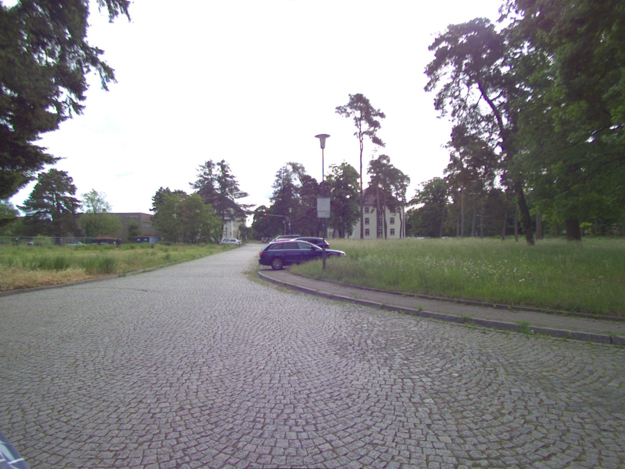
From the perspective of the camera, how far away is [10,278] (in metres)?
13.3

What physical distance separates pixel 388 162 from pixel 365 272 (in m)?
70.9

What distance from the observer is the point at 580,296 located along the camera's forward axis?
8.25m

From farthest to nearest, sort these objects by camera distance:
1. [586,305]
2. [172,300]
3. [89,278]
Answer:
[89,278]
[172,300]
[586,305]

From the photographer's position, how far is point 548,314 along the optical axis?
7903 millimetres

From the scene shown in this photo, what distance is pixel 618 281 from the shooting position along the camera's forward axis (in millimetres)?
10915

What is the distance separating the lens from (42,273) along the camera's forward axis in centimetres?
1572

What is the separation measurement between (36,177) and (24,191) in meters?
0.74

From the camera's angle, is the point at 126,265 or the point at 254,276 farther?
the point at 126,265

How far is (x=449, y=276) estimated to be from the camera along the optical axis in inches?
446

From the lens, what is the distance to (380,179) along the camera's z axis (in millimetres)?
77024

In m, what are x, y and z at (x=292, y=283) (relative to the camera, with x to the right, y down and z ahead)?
(-0.73, 1.72, 14.12)

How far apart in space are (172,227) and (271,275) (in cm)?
5829

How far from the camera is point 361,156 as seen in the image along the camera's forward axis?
57.5 meters

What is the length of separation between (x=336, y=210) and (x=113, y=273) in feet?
205

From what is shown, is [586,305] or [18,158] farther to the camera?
[18,158]

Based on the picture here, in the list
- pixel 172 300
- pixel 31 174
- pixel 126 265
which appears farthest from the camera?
pixel 126 265

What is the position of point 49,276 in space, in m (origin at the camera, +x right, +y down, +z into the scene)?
(-10.00, 1.57, 14.37)

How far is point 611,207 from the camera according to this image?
3423cm

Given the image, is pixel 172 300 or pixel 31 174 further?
pixel 31 174

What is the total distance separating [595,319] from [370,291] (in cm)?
527

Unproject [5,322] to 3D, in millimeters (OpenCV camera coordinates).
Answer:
(-6030, 1673, 7368)

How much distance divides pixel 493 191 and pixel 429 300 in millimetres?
27025
